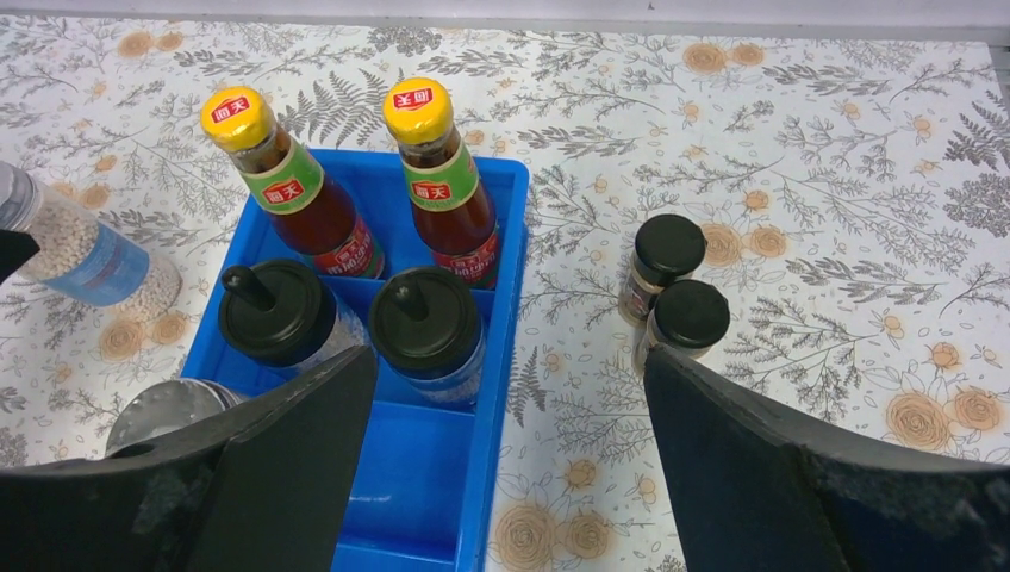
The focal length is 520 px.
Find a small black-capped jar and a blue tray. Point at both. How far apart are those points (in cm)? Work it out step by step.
Small black-capped jar: at (689, 316), depth ≈ 28.4 cm
Blue tray: at (422, 491), depth ≈ 35.5 cm
Offset in the image plane ≈ 20.2 cm
Depth offset = 35.5 - 28.4 = 7.1 cm
Distance = √(offset in the image plane² + depth offset²) = √(20.2² + 7.1²) = 21.4 cm
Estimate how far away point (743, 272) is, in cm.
40.3
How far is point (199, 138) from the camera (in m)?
0.505
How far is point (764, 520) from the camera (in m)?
0.079
